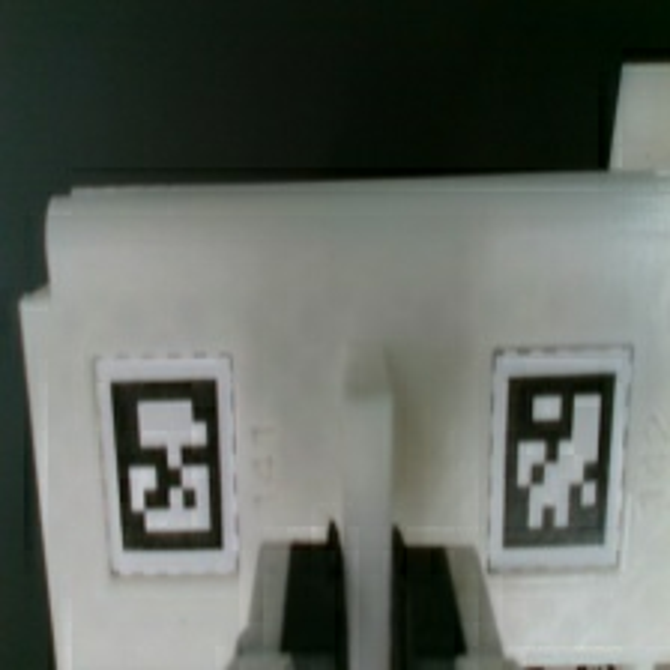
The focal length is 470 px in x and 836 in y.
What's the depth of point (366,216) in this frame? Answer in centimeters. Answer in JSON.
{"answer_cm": 8.3}
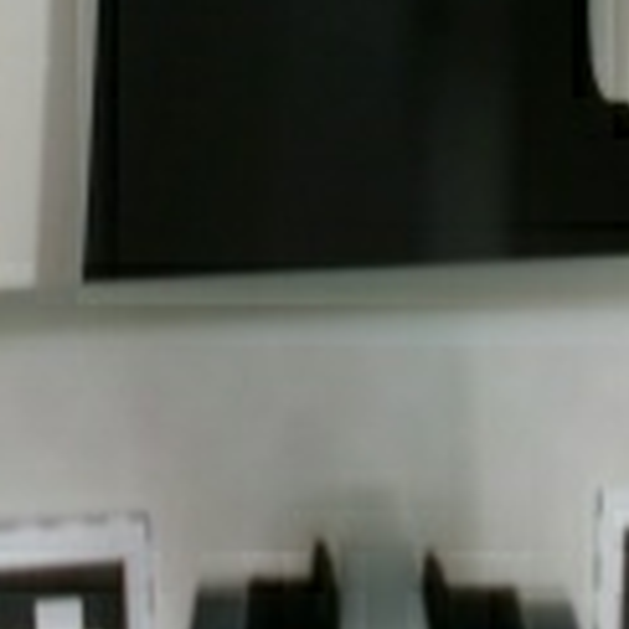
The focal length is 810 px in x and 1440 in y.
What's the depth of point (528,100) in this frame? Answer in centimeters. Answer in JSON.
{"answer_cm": 15.5}
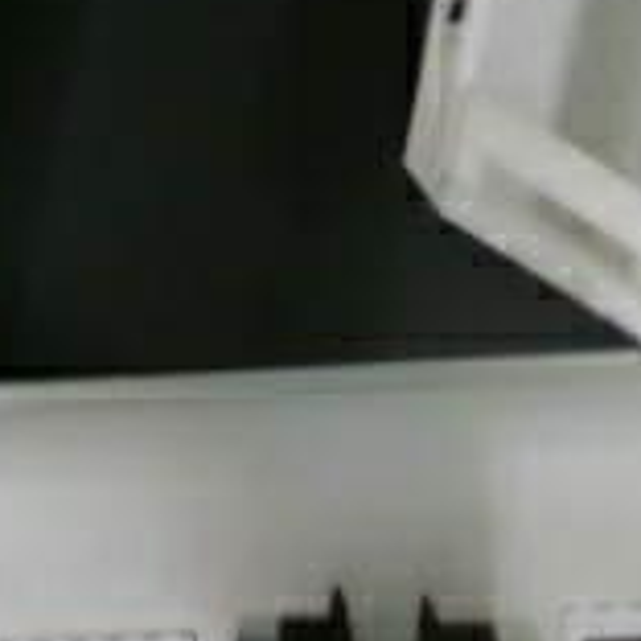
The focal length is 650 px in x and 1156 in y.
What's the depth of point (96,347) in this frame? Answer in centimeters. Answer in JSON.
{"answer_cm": 17.5}
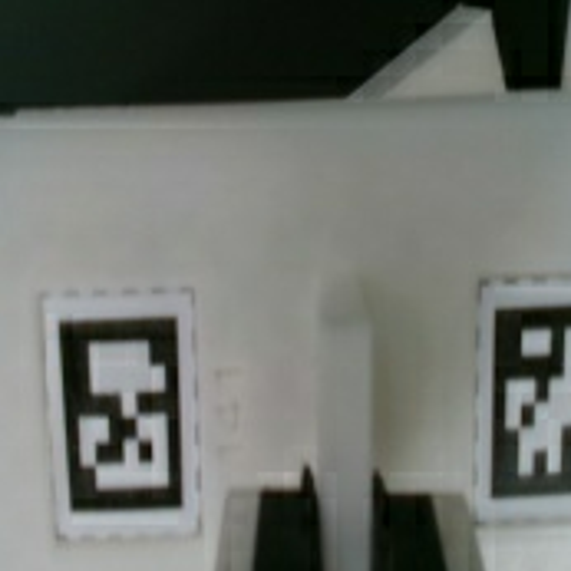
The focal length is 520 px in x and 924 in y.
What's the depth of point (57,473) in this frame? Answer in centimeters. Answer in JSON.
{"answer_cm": 9.3}
